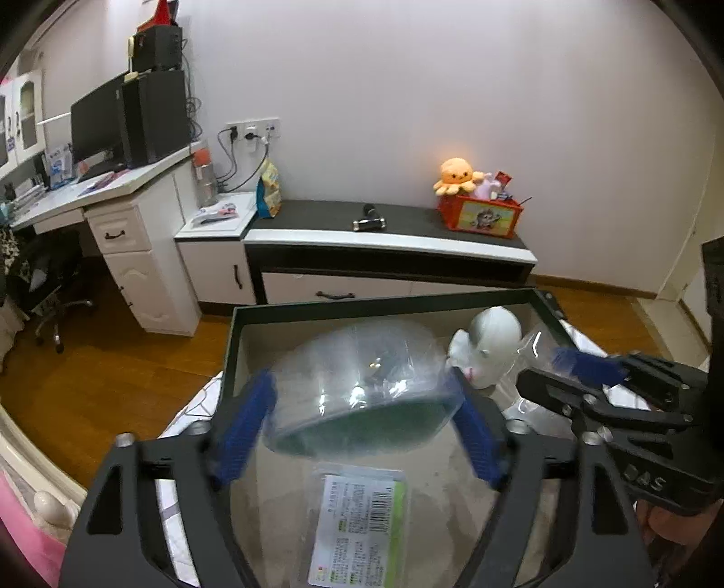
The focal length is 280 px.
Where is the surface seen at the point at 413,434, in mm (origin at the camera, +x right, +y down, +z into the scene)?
(23, 53, 98)

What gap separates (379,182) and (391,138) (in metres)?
0.210

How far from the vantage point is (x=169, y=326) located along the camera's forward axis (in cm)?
103.9

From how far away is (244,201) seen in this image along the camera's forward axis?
3.553 ft

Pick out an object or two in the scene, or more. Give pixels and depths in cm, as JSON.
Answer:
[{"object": "open box", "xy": [317, 312], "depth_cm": 21.0}]

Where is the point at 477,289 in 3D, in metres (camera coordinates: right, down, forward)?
(0.491, -0.033, 1.047)

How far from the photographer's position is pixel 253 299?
1.130 m

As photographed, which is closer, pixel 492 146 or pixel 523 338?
pixel 523 338

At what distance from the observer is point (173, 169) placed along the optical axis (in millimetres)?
819

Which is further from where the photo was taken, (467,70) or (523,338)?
(467,70)

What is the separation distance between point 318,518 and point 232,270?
104.1 centimetres

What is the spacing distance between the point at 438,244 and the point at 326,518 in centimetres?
98.9

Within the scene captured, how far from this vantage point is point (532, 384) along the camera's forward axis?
4.77 inches

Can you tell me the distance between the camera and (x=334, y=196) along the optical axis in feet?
3.964

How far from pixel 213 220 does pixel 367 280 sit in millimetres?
654

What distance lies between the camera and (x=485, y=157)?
1057 millimetres

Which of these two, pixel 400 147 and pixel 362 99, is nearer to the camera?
pixel 362 99

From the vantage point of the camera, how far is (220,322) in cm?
116.7
